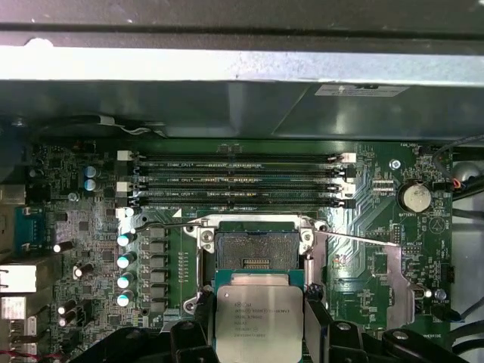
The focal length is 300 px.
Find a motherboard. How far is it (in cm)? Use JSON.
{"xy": [115, 208], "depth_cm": 21.0}
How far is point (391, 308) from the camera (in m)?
0.161
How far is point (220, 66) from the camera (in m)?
0.062
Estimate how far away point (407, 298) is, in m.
0.152
